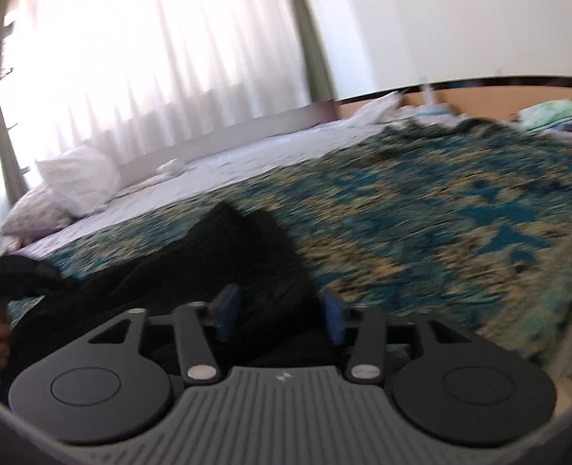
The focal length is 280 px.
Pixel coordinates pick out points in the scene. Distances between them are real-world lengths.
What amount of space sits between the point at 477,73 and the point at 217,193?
2.961ft

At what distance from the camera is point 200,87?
152.7 centimetres

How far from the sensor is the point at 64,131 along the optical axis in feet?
4.343

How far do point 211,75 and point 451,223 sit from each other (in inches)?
68.74

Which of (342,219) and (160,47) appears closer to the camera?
(342,219)

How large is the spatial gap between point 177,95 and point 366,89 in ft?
3.678

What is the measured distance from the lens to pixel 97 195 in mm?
1017

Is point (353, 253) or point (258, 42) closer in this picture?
point (353, 253)

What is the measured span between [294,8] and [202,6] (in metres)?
0.630

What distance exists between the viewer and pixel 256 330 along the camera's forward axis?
0.125m

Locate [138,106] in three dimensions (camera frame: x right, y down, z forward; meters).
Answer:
(-0.919, -0.779, 1.446)

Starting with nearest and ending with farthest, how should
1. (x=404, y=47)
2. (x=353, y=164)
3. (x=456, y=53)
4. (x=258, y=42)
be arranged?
(x=353, y=164), (x=456, y=53), (x=404, y=47), (x=258, y=42)

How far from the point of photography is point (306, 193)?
42.4 centimetres

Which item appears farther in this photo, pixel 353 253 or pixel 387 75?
pixel 387 75

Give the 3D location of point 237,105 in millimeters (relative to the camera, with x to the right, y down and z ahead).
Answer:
(-310, -808, 1638)

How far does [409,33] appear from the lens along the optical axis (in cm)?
84.0

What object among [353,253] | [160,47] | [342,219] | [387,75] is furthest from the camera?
[160,47]

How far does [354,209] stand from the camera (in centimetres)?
31.6

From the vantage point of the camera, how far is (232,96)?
1.611 m

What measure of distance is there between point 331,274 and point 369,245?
0.158 feet

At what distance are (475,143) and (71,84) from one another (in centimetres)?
210.6

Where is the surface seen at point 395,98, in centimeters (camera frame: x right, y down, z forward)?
(47.1, -56.9, 103.4)

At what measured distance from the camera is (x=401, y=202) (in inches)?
11.61
